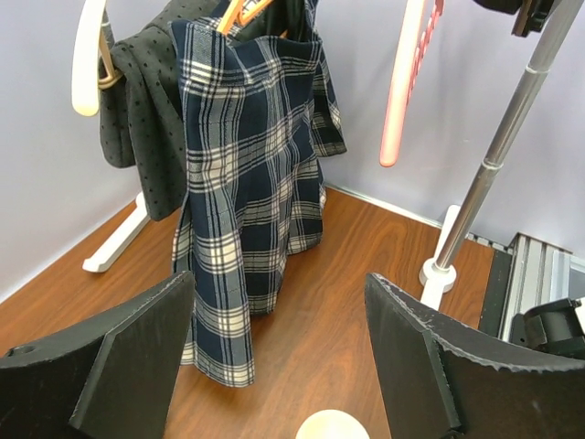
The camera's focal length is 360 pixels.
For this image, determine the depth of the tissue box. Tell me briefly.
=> I can't tell, because I don't see any tissue box.
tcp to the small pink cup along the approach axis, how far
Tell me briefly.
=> I don't see a small pink cup.
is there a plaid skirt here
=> yes
